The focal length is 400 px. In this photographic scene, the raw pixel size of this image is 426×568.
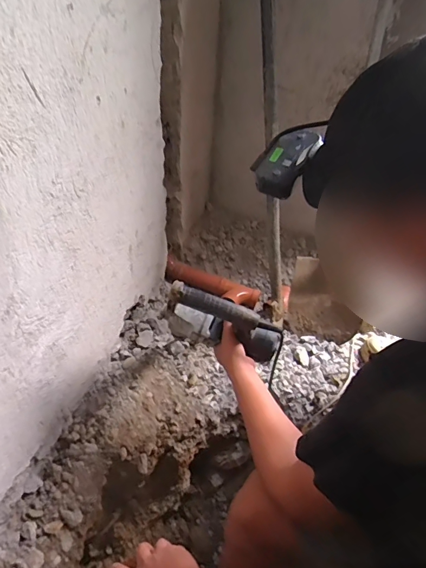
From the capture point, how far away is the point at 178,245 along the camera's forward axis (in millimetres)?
1281

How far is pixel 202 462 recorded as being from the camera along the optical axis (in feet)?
3.324

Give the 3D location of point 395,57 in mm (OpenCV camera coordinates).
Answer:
(157, -194, 340)

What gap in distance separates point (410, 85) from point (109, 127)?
54.9cm

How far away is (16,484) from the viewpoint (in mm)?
748

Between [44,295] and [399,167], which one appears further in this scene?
[44,295]

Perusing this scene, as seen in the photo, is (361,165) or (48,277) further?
(48,277)

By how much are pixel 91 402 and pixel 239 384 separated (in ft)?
1.357

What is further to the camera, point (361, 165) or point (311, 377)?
point (311, 377)

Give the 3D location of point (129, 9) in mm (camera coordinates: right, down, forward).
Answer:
(-146, -483, 697)

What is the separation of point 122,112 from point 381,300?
1.905 ft

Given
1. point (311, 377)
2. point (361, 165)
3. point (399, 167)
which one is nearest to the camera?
point (399, 167)

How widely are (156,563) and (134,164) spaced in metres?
0.716

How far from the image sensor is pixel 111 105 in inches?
28.47

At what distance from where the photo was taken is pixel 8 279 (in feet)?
1.947

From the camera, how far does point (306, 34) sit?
105.1 centimetres

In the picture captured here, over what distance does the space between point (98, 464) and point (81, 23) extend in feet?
2.709

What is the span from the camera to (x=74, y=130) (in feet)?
2.118

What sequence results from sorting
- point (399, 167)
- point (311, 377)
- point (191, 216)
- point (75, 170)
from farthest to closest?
point (191, 216)
point (311, 377)
point (75, 170)
point (399, 167)

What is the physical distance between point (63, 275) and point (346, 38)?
91.6cm

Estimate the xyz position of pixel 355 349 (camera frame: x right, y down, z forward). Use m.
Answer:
(0.382, 0.177, 1.065)

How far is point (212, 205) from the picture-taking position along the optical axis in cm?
142.6

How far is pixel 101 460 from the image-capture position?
33.98 inches
